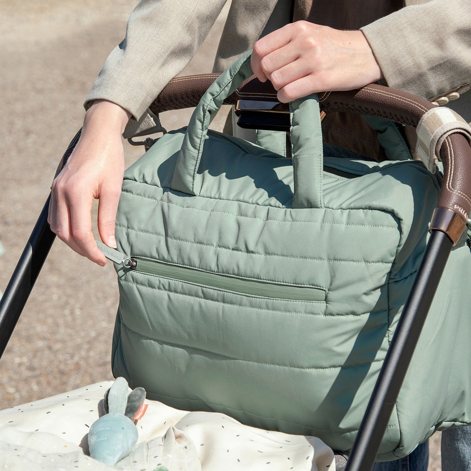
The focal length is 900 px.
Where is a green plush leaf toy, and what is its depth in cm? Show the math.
Position in the image: (116, 424)
Opposite edges: (103, 462), (126, 382)
Apparent size = sqrt((126 - 103)**2 + (462 - 382)**2) = 83 px
Actual size ~ 9.7 cm
Distance from the camera = focal length * actual size / apparent size = 900 * 9.7 / 83 = 105.2 cm
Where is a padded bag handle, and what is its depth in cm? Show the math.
Position in the image: (298, 138)
Opposite edges: (190, 123), (322, 155)
Apparent size = sqrt((322 - 190)**2 + (155 - 123)**2) = 136 px
Actual size ~ 16.5 cm
Distance from the camera = focal length * actual size / apparent size = 900 * 16.5 / 136 = 109.2 cm
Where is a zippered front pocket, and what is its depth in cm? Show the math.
Position in the image: (214, 278)
Opposite edges: (99, 248), (323, 301)
Apparent size = sqrt((323 - 99)**2 + (301 - 248)**2) = 230 px
Actual size ~ 28.1 cm
Distance from the camera = focal length * actual size / apparent size = 900 * 28.1 / 230 = 110.0 cm
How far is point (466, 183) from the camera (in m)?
0.986
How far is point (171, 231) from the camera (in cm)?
113.5
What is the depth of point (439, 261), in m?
0.968
